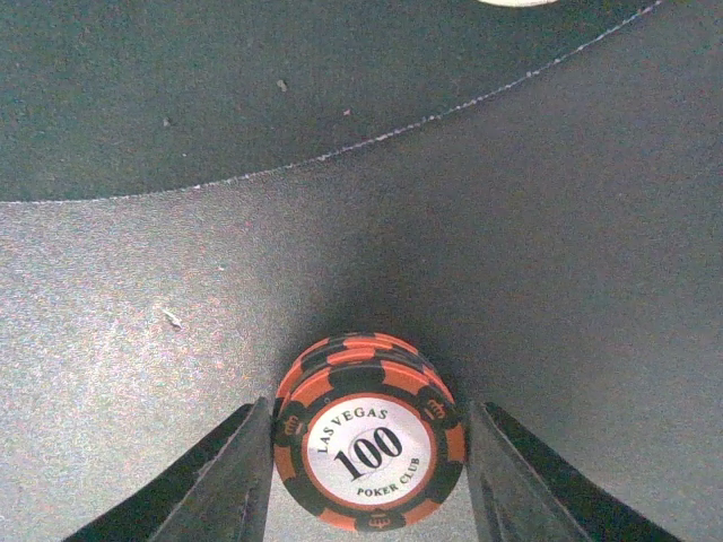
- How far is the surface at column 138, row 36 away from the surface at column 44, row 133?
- 2.8 cm
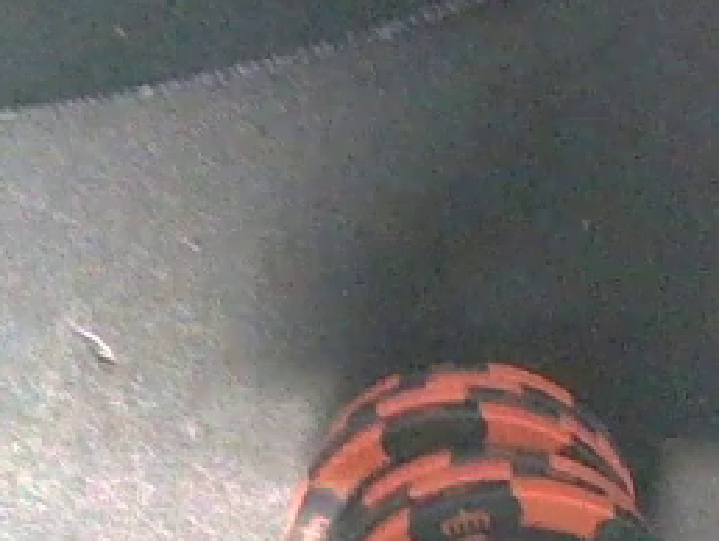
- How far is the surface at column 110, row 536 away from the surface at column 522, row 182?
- 6.6 cm
